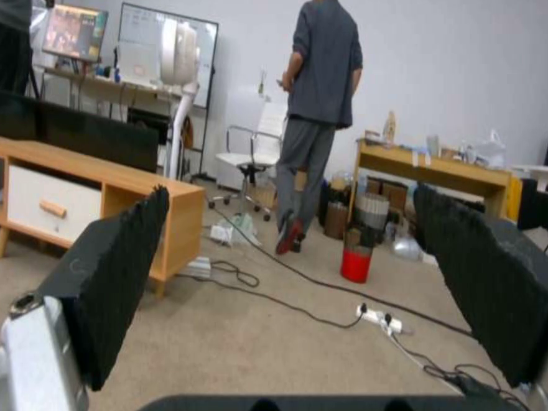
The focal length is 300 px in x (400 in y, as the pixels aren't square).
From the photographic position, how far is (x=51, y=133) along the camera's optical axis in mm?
1468

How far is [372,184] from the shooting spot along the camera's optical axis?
11.468ft

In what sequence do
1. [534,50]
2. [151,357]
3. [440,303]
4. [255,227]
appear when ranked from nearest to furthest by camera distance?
[151,357] → [440,303] → [255,227] → [534,50]

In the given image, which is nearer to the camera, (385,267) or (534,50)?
(385,267)

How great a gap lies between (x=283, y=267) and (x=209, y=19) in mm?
3194

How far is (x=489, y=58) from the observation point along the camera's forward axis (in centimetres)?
364.9

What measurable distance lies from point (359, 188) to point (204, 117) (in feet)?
7.160

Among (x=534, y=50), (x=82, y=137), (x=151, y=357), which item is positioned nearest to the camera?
(x=151, y=357)

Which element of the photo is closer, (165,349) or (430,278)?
(165,349)

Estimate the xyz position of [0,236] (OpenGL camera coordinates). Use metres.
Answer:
(-1.164, -0.100, -1.265)

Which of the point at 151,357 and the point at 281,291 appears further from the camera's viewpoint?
the point at 281,291

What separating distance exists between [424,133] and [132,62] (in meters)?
3.333

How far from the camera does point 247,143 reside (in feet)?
13.241

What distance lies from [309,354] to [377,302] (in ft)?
2.499

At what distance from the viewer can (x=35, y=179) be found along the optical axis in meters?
1.178

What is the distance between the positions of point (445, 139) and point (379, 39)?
1.247 meters

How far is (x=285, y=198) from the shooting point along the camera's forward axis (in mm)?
2088

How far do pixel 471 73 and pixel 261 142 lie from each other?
9.048ft

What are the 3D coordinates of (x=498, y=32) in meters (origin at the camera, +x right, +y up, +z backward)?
(2.694, 1.564, -3.627)

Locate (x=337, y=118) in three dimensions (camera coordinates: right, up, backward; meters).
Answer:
(0.426, 0.441, -2.030)

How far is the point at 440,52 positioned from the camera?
3.716m

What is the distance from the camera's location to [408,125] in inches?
149.80

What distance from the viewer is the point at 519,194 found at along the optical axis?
3637mm
